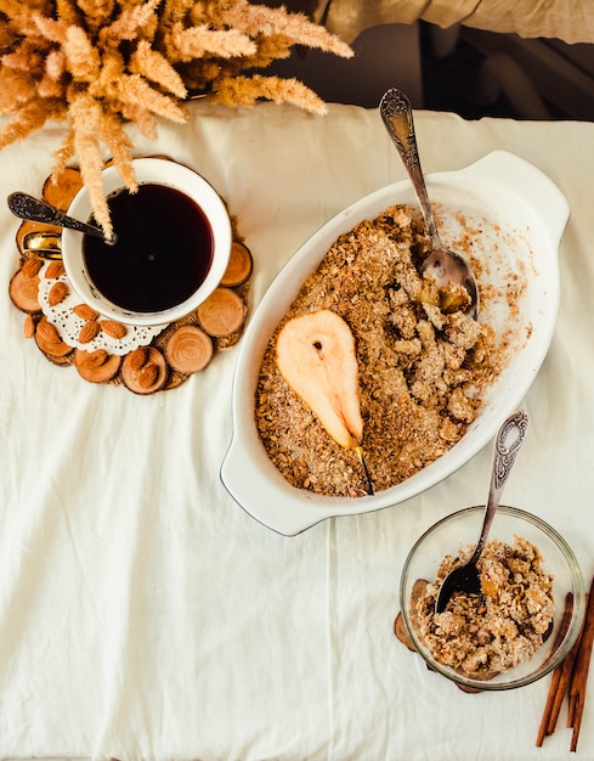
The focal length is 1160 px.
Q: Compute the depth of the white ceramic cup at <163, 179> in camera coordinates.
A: roughly 71.4 centimetres
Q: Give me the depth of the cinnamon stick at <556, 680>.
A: roughly 73.8 centimetres
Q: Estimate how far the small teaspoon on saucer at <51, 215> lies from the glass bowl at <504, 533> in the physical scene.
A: roughly 34.7 centimetres
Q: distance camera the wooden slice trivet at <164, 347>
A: roughly 73.9 centimetres
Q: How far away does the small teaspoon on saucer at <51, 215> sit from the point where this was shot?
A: roughly 68.1 centimetres
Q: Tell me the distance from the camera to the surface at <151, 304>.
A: roughly 71.3 centimetres
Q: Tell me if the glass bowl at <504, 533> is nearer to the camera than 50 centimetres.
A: no
